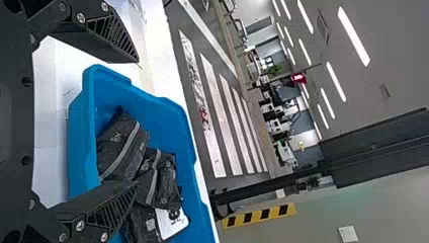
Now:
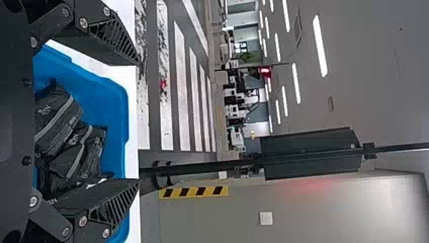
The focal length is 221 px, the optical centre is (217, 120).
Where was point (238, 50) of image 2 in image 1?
[264, 65]
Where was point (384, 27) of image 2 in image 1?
out of view
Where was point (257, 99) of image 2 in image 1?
[297, 109]
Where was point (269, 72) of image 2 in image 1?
[303, 77]
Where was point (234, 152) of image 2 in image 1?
[286, 167]
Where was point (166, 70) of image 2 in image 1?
[203, 99]
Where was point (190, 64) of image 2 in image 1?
[223, 89]
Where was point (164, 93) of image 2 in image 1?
[206, 122]
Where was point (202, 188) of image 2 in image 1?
[266, 210]
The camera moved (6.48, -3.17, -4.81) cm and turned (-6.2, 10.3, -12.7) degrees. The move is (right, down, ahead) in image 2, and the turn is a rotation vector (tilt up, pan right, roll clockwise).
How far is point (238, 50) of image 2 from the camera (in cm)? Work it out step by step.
Same point in image 1: (264, 65)
Lens distortion: small
With the camera's turn undone = (264, 65) rotated by (6.2, -10.3, 12.7) degrees = (238, 48)
Shift in y = 48 − 50 = -2 px, too small to triangulate
Depth ≈ 1049.5 cm
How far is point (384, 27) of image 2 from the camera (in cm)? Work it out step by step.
Same point in image 1: out of view, so can't triangulate
Depth ≈ 248.1 cm
